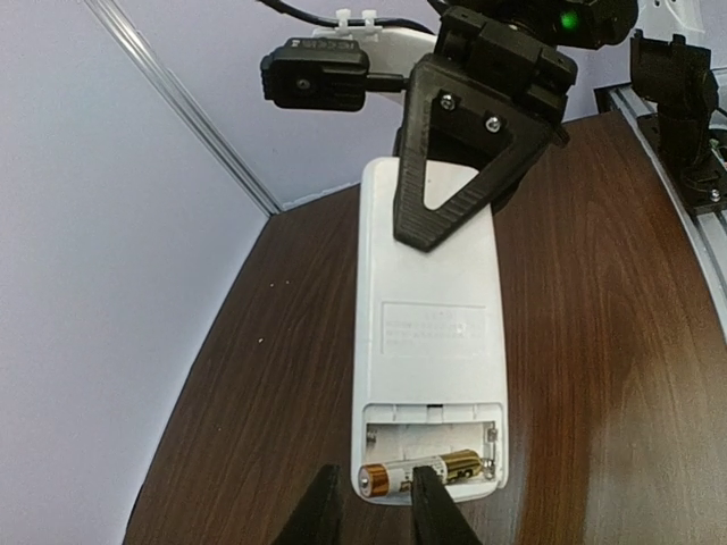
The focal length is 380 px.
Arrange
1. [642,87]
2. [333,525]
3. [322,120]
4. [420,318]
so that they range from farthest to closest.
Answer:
[322,120] > [642,87] > [420,318] > [333,525]

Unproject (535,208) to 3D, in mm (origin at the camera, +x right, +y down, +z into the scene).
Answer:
(191, -89, 417)

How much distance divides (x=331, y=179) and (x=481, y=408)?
0.710 m

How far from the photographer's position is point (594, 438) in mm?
234

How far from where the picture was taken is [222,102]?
2.209 ft

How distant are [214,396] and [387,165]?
471 millimetres

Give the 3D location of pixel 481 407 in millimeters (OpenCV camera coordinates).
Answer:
(37, 42, 123)

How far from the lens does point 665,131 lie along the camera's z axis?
1.031ft

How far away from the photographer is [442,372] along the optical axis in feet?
0.409

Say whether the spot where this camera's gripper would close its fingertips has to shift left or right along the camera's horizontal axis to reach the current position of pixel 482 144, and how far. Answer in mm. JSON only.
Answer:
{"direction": "right", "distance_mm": 46}

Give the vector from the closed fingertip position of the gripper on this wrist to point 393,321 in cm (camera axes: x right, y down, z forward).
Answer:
(0.6, -4.0, 3.6)

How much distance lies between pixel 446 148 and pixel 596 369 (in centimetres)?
22.3

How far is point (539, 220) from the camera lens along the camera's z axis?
0.401 metres

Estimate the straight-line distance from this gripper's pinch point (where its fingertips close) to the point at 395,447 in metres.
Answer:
0.029

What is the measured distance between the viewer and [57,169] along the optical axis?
0.452 metres

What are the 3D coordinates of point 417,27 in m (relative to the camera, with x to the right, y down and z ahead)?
(0.023, -0.132, 0.166)

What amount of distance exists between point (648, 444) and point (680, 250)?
0.617ft

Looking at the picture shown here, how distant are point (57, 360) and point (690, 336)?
746 millimetres

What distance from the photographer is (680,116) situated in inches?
11.02

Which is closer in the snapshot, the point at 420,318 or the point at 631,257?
the point at 420,318

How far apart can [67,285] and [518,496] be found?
632 mm

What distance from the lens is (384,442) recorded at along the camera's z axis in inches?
4.78

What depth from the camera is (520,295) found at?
354 millimetres

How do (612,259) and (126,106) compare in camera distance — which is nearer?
(612,259)

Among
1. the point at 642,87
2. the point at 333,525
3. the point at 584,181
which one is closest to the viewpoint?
the point at 333,525

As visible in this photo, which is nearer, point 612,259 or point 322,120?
point 612,259

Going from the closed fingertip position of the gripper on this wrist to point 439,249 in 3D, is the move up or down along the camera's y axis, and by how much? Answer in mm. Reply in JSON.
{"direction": "up", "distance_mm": 66}
